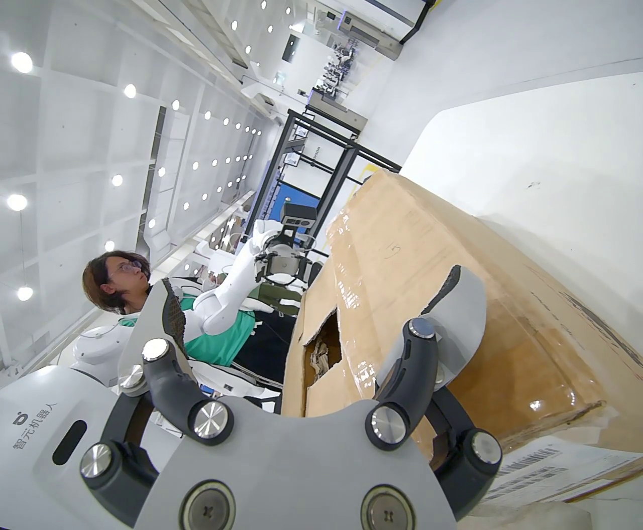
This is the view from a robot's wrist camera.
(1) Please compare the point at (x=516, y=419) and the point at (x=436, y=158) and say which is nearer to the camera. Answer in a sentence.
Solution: The point at (x=516, y=419) and the point at (x=436, y=158) differ in depth, and the closer of them is the point at (x=516, y=419).
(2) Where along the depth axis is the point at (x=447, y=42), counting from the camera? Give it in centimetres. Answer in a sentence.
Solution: The distance from the camera to the point at (x=447, y=42) is 219.3 cm.
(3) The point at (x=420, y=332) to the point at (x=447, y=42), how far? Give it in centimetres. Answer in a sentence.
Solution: The estimated distance from the point at (x=447, y=42) to the point at (x=420, y=332) is 330.4 cm.
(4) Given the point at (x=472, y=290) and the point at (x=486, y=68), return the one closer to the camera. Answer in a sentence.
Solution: Looking at the point at (x=472, y=290) and the point at (x=486, y=68), what sits nearer the lens is the point at (x=472, y=290).
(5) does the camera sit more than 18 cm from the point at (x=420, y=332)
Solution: No
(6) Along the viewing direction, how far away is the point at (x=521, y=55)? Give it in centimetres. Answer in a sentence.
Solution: The camera sees the point at (x=521, y=55) at a depth of 122.1 cm.
